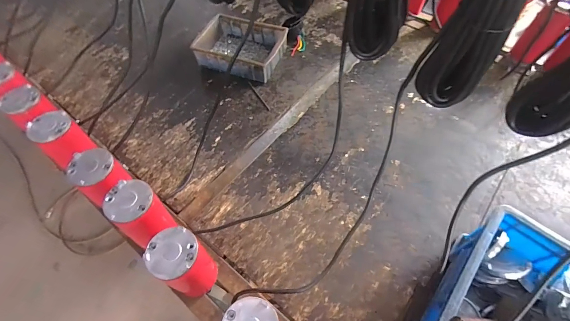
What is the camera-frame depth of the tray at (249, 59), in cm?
87.1
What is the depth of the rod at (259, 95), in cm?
81.3
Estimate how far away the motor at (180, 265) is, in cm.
49.3
